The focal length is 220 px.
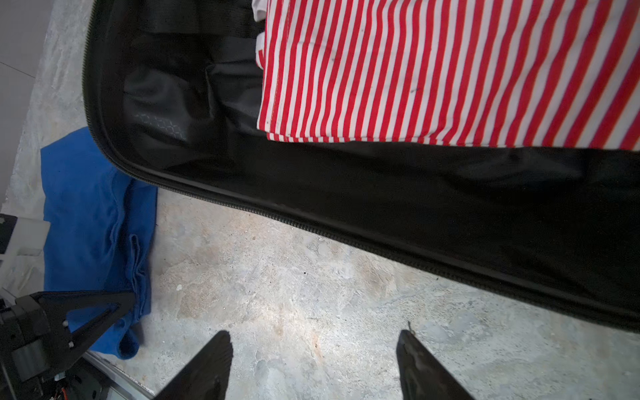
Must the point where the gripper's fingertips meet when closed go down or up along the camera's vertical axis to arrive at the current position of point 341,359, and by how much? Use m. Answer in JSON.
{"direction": "down", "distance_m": 0.079}

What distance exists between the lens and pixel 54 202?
337 mm

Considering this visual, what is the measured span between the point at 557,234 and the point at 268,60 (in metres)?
0.245

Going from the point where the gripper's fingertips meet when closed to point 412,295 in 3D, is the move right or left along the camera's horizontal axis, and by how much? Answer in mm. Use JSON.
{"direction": "right", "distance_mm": 95}

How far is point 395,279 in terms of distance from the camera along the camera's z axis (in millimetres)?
207

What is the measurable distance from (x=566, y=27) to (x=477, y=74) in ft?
0.137

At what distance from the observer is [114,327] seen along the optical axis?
0.280 metres

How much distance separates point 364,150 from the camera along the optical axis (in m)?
0.203

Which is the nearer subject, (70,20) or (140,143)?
(140,143)

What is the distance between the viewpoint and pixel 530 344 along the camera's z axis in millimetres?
176

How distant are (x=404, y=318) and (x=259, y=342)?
0.495 ft

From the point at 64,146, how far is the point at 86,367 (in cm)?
29.6

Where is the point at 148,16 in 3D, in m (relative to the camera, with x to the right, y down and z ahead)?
(-0.121, -0.142, 0.171)

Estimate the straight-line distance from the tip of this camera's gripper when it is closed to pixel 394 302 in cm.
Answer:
14.0

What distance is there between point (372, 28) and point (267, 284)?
236mm

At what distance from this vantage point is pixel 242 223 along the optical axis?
259 mm

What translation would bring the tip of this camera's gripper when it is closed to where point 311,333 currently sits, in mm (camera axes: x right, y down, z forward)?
(5, 61, 133)

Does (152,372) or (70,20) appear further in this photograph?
(70,20)

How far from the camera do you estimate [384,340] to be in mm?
207

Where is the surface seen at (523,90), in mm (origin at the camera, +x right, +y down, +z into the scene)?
(135, -73, 140)

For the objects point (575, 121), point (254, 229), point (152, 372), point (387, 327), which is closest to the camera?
point (575, 121)

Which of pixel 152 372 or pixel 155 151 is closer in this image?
pixel 155 151

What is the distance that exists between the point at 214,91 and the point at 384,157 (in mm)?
171

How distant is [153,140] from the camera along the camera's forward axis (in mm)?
179

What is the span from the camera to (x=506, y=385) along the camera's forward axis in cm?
17.9

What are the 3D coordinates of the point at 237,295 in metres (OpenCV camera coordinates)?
(-0.081, 0.084, 0.255)

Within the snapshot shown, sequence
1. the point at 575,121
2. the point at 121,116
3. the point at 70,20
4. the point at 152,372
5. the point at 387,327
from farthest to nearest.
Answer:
the point at 70,20 → the point at 152,372 → the point at 387,327 → the point at 121,116 → the point at 575,121
